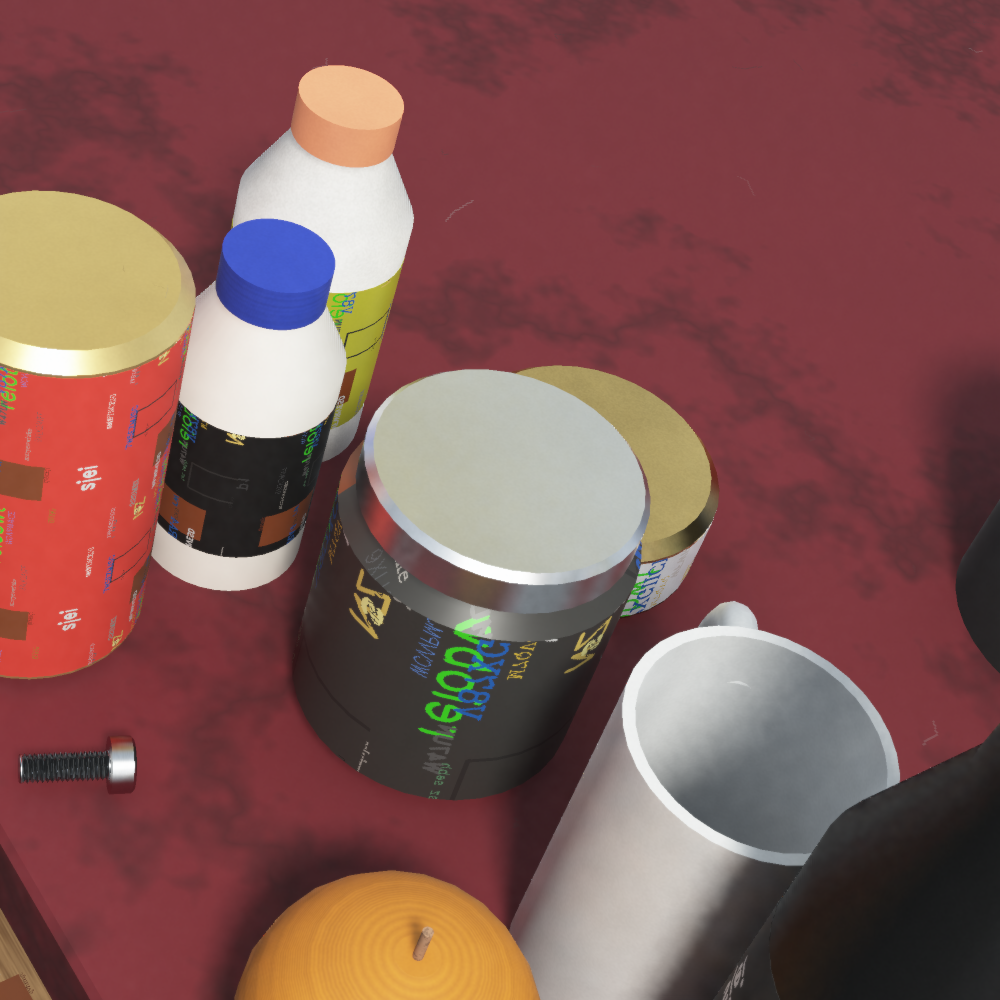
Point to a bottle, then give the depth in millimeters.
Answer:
(252, 410), 496 millimeters

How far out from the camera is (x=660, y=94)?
0.796 m

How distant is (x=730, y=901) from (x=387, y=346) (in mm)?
286

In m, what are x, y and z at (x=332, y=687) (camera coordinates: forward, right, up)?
(0.498, -0.045, -0.050)

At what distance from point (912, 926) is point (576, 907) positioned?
0.125 m

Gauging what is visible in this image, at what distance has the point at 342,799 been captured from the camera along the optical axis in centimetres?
50.8

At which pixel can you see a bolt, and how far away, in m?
(86,766), 0.483 m

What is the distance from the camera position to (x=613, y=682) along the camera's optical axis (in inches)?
22.11

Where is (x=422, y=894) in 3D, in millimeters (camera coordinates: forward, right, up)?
(420, -18, -89)

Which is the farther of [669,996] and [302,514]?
[302,514]

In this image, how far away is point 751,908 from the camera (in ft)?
1.347

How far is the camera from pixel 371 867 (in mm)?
496

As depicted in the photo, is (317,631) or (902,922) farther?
(317,631)

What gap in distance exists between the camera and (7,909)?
0.487 meters

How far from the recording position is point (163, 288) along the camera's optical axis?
448 millimetres

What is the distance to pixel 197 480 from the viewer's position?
1.699 feet

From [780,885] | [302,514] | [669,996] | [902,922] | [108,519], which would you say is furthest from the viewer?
[302,514]

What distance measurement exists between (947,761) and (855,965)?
4.1 cm

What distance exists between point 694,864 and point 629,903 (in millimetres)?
27
